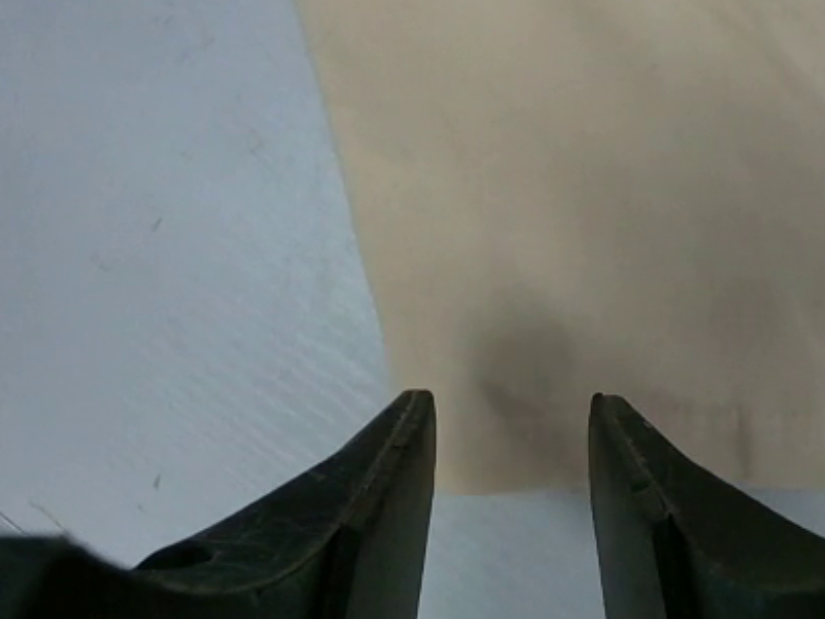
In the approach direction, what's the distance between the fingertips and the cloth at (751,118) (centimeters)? 4.0 centimeters
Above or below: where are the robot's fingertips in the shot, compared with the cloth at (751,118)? Below
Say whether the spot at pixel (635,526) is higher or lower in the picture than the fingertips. Lower
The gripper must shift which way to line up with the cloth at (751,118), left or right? Right
